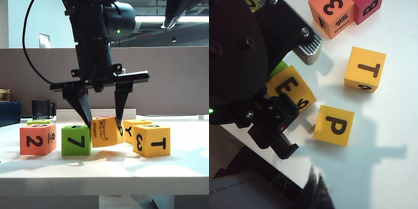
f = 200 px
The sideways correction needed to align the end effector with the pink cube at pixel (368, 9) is 2 in right.
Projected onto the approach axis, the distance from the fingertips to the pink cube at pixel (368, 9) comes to 12 in.
